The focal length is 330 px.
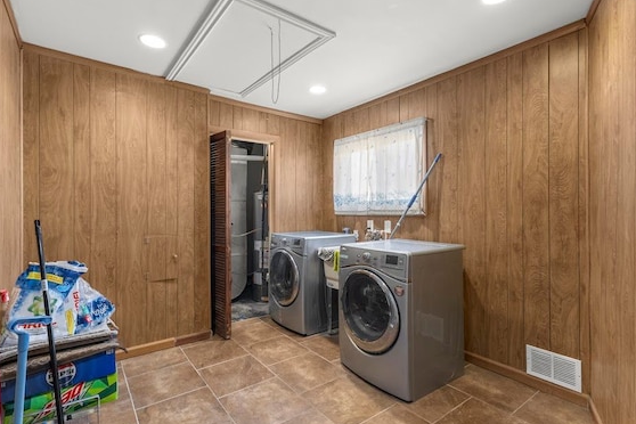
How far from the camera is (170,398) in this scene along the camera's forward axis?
210 centimetres

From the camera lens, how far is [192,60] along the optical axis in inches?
97.8

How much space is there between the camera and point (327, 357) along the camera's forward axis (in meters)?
2.73

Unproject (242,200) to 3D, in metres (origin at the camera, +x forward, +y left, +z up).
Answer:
(4.52, 1.06, 0.17)

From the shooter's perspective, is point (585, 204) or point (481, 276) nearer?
point (585, 204)

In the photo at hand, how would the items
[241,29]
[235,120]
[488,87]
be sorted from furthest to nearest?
[235,120]
[488,87]
[241,29]

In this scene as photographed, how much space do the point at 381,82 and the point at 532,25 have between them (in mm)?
1194

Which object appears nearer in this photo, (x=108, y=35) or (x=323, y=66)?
(x=108, y=35)

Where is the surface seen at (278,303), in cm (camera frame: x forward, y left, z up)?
(339, 41, -95)

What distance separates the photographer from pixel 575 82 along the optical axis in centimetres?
210

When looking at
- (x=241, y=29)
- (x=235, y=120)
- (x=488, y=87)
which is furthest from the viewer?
(x=235, y=120)

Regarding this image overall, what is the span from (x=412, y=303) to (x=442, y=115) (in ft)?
5.44

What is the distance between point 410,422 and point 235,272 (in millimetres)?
2978

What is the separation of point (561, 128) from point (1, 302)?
3258 mm

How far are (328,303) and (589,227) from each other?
2132 mm

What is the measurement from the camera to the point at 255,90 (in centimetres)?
317

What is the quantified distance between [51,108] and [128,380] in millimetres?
2048

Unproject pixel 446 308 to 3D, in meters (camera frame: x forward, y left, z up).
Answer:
(2.31, -0.89, -0.67)

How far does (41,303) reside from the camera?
140cm

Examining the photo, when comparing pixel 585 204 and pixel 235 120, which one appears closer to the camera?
pixel 585 204

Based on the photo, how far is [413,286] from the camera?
6.82 ft

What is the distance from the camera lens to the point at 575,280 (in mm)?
2130

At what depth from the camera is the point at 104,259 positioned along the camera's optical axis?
8.33ft
